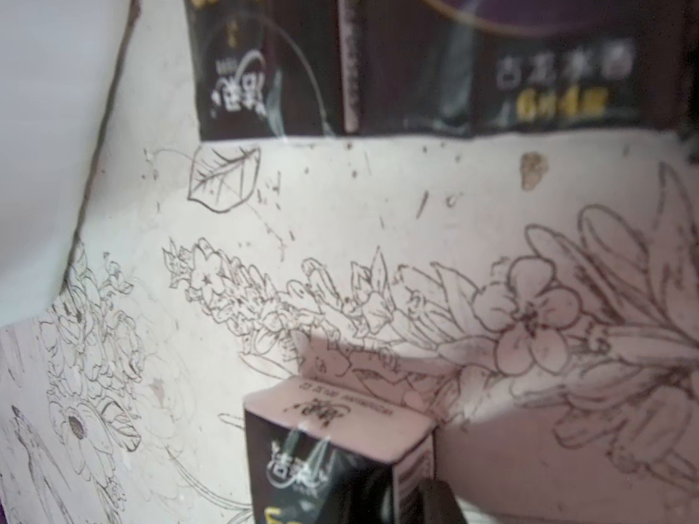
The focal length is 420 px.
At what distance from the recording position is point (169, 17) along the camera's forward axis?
0.136m

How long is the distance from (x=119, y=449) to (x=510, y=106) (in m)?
0.262

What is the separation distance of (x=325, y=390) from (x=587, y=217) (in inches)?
3.02

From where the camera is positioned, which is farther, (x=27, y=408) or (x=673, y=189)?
(x=27, y=408)

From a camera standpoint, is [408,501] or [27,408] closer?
[408,501]

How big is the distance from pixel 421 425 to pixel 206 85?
8.4 cm

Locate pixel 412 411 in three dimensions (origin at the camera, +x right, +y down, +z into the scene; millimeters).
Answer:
(16, 34, 102)

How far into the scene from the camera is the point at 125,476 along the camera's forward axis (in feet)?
0.791

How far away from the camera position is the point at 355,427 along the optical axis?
9.6 cm

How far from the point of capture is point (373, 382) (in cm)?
10.9

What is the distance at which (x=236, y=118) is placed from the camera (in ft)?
0.290

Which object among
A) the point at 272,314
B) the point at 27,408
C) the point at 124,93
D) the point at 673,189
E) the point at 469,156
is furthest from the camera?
the point at 27,408

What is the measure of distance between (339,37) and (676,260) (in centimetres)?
6.4

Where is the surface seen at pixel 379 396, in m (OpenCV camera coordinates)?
(0.008, 0.033, 0.109)

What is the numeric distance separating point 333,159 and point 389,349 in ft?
0.150

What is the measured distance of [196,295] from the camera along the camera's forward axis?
158mm

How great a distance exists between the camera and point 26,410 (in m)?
0.351

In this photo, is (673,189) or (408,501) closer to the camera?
(673,189)

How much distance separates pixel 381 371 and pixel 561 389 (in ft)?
0.144

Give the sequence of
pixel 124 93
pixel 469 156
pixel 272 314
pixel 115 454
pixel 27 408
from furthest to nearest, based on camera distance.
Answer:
pixel 27 408
pixel 115 454
pixel 124 93
pixel 272 314
pixel 469 156

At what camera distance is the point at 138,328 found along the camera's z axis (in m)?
0.193

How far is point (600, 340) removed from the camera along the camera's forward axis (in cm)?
7.2

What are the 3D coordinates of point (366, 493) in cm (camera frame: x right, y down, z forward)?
(0.4, 4.5, 8.8)
